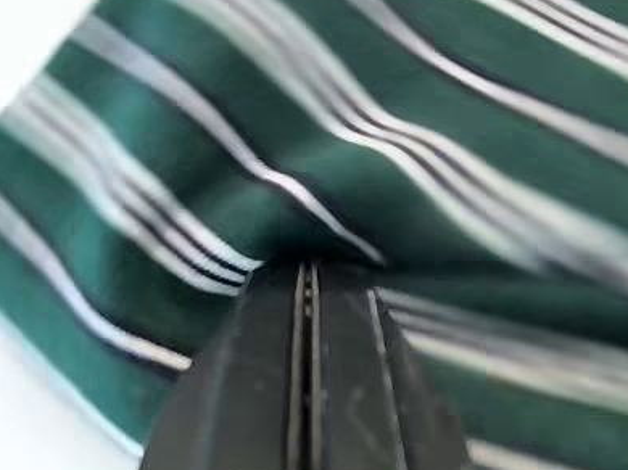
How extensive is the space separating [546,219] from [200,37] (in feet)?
0.229

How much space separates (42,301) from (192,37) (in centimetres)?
5.4

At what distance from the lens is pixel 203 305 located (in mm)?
82

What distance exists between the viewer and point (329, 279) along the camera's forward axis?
0.072 meters

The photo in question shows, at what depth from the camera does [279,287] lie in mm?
71

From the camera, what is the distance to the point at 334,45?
0.300ft

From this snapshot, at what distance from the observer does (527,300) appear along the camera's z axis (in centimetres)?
8.3

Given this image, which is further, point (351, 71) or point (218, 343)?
point (351, 71)

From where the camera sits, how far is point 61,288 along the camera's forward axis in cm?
8.2

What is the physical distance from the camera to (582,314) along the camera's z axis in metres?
0.082

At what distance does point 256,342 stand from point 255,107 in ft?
0.146

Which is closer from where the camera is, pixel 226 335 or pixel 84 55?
pixel 226 335

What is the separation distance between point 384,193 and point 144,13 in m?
0.057

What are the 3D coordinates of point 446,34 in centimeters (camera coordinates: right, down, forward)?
(2.6, -3.9, 9.5)

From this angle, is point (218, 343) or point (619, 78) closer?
point (218, 343)

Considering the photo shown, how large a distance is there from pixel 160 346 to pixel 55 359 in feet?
0.057

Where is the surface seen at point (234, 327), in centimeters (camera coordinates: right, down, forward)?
(-1.1, 1.2, 6.6)

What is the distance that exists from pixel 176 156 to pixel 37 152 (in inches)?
1.01

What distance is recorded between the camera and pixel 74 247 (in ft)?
0.272

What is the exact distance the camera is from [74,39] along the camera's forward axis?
0.293 feet

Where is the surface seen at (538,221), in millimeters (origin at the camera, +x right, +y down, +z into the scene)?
(38, -2, 85)
